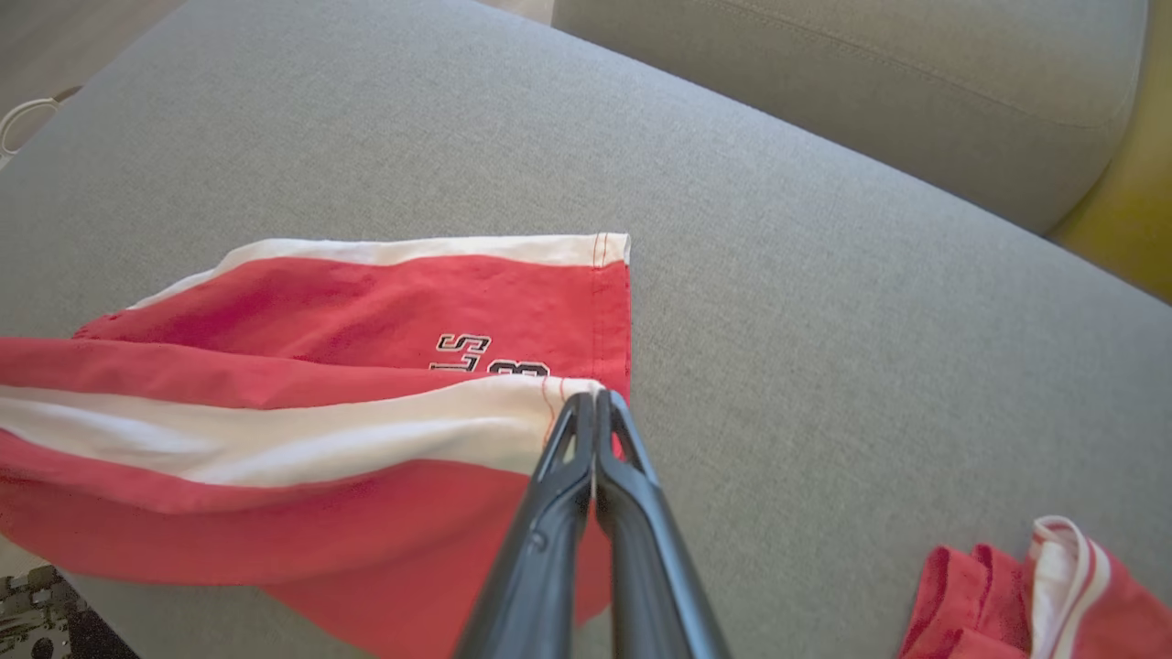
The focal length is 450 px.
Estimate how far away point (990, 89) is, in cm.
39.2
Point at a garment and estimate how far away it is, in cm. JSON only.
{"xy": [275, 431], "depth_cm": 18.4}
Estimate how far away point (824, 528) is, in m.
0.225
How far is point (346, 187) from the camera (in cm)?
30.7
